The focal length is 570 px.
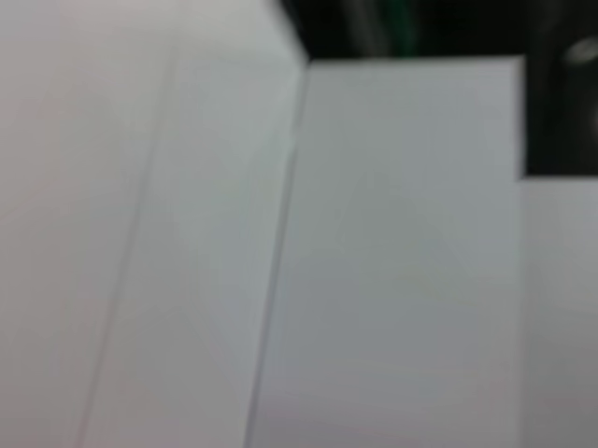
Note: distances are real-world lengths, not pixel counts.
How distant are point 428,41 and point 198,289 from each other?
3.44 m

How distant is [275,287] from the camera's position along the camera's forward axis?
96.4cm

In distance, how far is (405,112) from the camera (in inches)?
40.68

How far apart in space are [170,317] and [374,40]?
3003 mm

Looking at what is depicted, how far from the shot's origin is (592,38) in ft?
11.53

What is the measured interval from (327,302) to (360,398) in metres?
0.16

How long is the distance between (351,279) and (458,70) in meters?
0.43

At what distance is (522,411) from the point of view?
0.95 m

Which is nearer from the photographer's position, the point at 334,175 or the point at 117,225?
the point at 117,225

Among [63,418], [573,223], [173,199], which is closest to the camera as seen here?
[63,418]

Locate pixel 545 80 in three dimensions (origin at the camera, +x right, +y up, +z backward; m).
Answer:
(1.754, 1.017, -4.001)

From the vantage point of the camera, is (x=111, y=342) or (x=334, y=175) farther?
(x=334, y=175)

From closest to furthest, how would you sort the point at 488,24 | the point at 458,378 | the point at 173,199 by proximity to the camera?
the point at 173,199, the point at 458,378, the point at 488,24

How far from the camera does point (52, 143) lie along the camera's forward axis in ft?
1.62

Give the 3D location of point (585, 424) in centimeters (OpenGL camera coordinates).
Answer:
(47.4, -32.1, -93.0)

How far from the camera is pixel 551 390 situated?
3.150ft

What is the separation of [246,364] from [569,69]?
375.4 centimetres

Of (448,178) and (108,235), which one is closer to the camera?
(108,235)

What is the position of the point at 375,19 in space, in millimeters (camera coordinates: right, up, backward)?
(463, 1171, -3229)

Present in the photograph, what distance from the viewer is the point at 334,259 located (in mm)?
963

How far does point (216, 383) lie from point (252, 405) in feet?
0.42

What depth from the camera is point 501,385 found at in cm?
84.0

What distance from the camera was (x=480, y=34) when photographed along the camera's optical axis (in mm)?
3616
